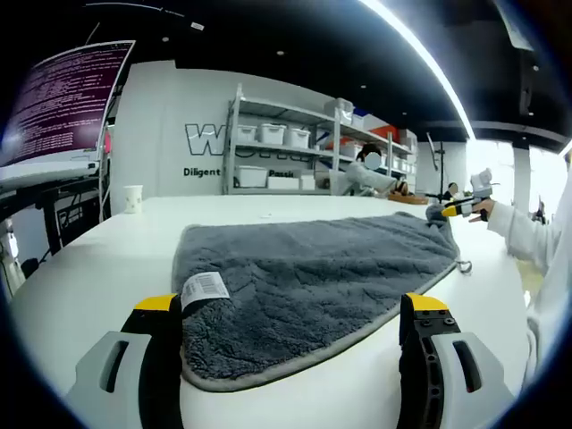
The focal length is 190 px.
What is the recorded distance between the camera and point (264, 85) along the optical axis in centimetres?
257.0

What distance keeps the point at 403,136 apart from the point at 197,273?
581.9cm

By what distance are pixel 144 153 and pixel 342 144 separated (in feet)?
11.468

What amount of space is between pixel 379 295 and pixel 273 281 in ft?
0.346

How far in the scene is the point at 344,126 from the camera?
2.770 m

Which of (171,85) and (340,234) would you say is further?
(171,85)

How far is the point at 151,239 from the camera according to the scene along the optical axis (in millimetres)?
271

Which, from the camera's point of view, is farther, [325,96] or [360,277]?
[325,96]

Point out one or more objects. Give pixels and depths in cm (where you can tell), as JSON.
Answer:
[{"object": "large screen", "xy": [63, 103]}, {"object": "white label", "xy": [204, 288], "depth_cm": 13.9}, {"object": "grey towel", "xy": [313, 273], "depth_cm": 19.6}, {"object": "white table", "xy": [107, 259]}, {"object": "paper cup", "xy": [132, 197], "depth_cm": 42.6}, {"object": "person", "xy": [366, 174], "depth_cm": 161.1}]

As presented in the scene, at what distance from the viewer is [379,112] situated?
3.659 m

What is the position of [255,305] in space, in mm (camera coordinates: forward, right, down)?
(138, -28, 73)

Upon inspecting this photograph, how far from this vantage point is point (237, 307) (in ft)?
0.429

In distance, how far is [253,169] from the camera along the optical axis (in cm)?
236.7

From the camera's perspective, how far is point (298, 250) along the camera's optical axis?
0.862 ft

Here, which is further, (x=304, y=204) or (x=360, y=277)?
(x=304, y=204)

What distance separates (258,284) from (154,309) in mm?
107

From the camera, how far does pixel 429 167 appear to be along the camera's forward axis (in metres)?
4.932

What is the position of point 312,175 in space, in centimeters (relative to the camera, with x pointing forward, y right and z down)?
(287.4, 34.8, -59.4)
